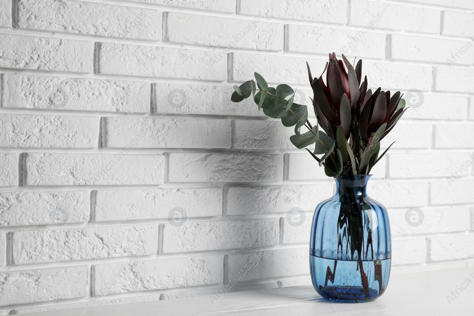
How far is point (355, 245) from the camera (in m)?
1.733
